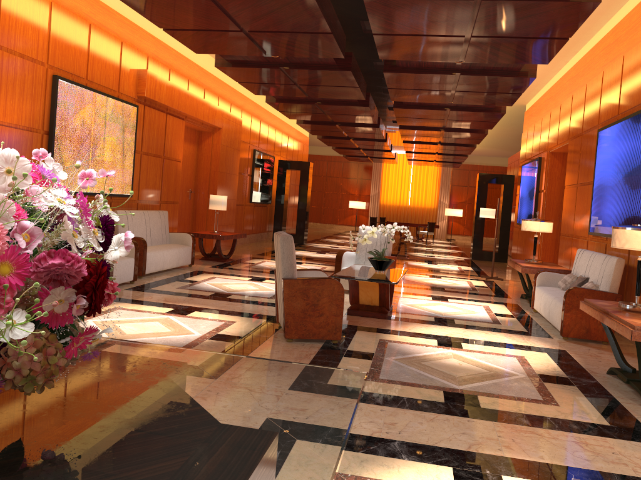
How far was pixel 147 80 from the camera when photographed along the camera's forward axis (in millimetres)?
8761

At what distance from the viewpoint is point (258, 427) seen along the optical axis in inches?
50.0

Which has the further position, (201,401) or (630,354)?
(630,354)

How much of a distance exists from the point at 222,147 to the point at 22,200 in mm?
11282

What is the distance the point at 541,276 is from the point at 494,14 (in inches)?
147

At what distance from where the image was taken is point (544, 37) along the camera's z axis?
608cm

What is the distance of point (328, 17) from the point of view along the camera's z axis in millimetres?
6236

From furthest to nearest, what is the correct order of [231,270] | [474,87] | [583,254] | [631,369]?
1. [231,270]
2. [474,87]
3. [583,254]
4. [631,369]

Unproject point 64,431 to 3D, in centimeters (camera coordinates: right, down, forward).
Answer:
(-54, 45, 117)

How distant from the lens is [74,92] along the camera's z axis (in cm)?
714

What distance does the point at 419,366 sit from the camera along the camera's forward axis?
179 inches

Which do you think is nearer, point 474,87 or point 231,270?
point 474,87

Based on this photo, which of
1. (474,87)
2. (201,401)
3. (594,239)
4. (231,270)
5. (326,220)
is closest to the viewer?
(201,401)

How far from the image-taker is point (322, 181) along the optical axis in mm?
28392

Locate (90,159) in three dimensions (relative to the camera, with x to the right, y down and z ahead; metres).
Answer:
(-3.15, -0.81, 7.61)

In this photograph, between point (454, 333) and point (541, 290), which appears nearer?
point (454, 333)

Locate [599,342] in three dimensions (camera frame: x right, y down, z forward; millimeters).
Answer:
(3026, 1355, 6005)

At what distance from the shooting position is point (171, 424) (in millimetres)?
1247

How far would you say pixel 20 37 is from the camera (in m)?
6.22

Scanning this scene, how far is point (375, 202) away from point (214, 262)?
18071mm

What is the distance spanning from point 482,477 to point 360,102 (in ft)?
30.2

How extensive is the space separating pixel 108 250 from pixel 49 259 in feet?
1.04

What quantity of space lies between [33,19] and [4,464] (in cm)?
662
